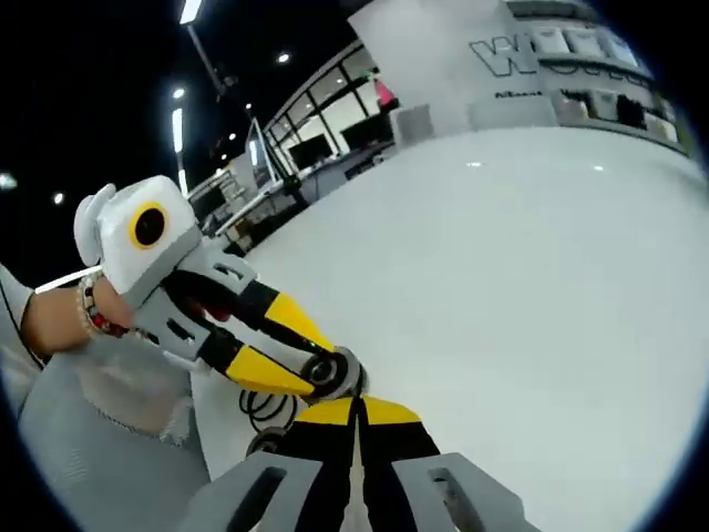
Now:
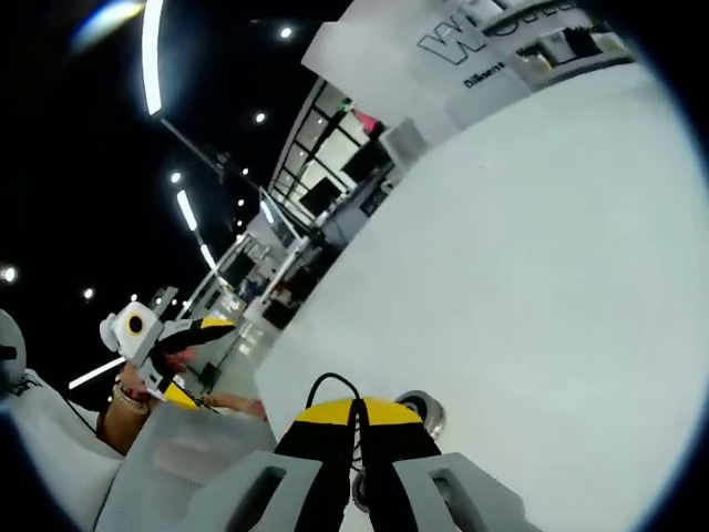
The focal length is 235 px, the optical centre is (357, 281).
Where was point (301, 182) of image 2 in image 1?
[298, 132]
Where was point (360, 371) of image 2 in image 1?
hidden
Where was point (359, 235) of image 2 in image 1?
[334, 194]
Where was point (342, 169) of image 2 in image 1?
[342, 131]
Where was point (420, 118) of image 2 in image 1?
[437, 108]
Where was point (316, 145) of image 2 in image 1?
[325, 102]
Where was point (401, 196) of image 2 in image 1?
[389, 170]
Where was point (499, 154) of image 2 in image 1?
[503, 161]
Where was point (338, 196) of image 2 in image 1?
[328, 157]
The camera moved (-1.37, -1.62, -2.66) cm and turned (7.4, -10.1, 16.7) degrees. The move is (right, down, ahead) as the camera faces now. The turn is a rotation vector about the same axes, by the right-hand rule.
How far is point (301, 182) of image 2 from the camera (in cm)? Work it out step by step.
Match in image 1: (298, 132)
Lens distortion: too large to triangulate
Depth by eye: about 430.5 cm
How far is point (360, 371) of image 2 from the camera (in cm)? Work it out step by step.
Match in image 1: hidden, so can't triangulate
Depth by eye: about 25.1 cm
